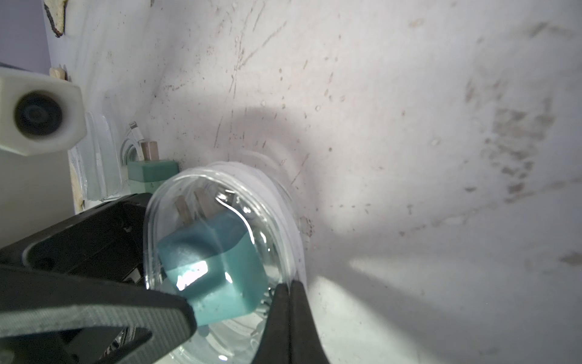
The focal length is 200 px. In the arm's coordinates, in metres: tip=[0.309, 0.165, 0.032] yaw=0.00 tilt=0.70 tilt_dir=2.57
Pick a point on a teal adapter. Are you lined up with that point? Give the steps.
Teal adapter: pixel (217, 267)
Going straight down, the gripper lands at: (309, 274)
Offset right in the image ≈ -0.024 m
Offset up in the image ≈ 0.013 m
Image right, in the arm's axes = (cos(yaw), sin(yaw)) = (cos(0.00), sin(0.00)) = (1.000, 0.000)
Image up, in the arm's axes = (-sin(yaw), cos(yaw)) = (0.000, 1.000)
Move = offset right × image right + offset up × image up = -0.024 × (1.000, 0.000) + 0.013 × (0.000, 1.000) = (-0.024, 0.013) m
New position = tip + move = (0.309, 0.165) + (-0.024, 0.013) = (0.285, 0.178) m
Length of the move = √((-0.024)² + 0.013²) = 0.027 m
Lined up (within 0.02 m)? 0.027 ≥ 0.02, so no
